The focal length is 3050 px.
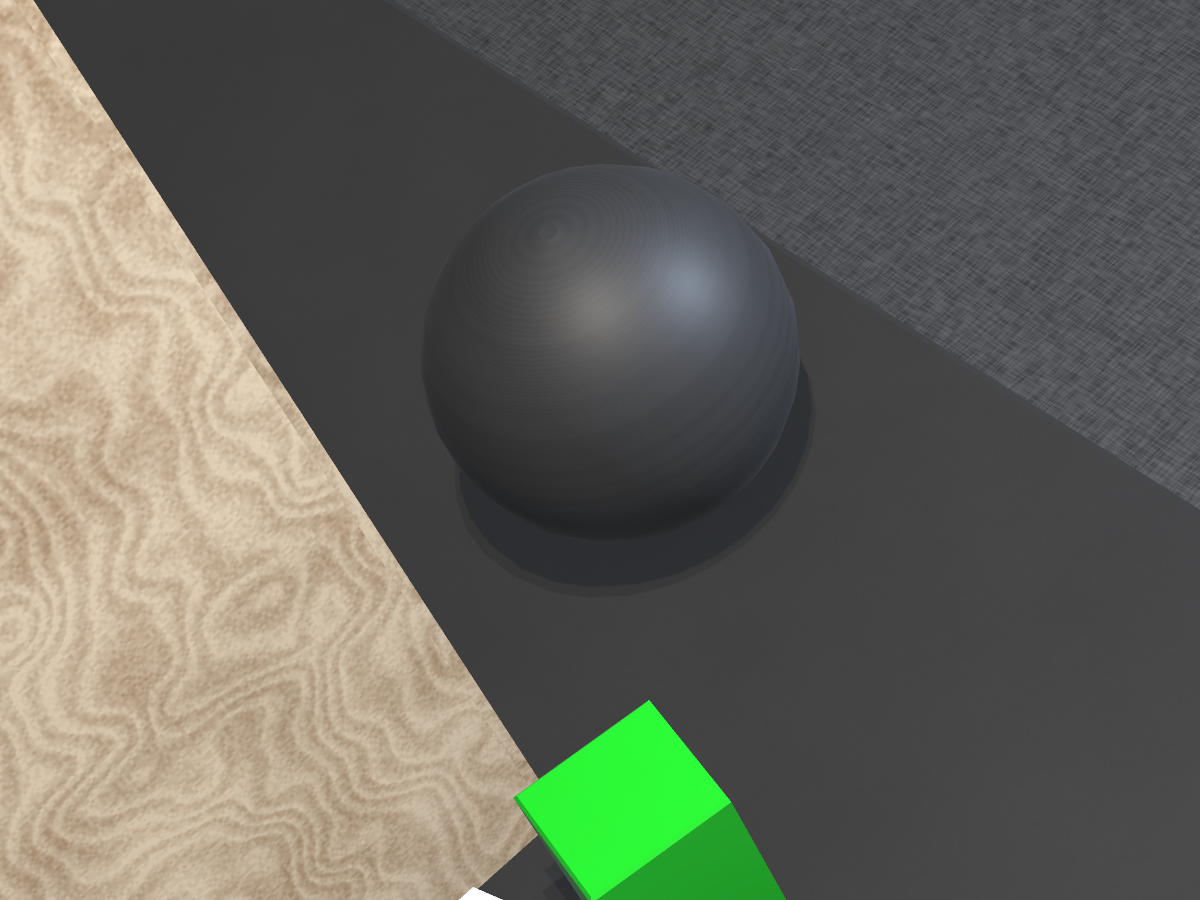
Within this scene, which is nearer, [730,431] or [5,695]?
[5,695]

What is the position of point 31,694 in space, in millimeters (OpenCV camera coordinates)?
(-87, 37, 466)

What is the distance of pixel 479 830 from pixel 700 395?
88 millimetres

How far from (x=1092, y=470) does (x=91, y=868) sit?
0.661 feet

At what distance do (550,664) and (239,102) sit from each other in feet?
0.633

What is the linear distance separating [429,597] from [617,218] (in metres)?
0.096

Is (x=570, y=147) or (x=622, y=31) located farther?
(x=622, y=31)

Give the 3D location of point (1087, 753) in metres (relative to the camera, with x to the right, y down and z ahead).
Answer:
(0.086, 0.053, 0.535)

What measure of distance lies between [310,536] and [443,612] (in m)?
0.117

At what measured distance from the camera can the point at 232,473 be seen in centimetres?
46.8

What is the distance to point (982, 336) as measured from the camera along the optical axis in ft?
5.267

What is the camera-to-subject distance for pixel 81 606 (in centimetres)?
46.3

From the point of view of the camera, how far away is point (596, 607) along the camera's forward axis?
58.9cm

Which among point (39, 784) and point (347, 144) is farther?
point (347, 144)

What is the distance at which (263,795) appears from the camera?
1.673ft

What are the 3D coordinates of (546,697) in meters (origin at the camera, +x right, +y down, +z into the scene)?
(-0.010, 0.047, 0.580)

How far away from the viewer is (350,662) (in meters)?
0.507

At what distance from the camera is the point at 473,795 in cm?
54.4

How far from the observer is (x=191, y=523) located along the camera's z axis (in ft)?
1.537

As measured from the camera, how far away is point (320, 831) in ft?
1.718

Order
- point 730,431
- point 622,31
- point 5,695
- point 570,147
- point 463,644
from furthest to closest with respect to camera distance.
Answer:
point 622,31 → point 570,147 → point 463,644 → point 730,431 → point 5,695

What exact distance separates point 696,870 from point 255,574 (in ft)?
0.302

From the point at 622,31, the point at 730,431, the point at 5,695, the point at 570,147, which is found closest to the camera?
the point at 5,695
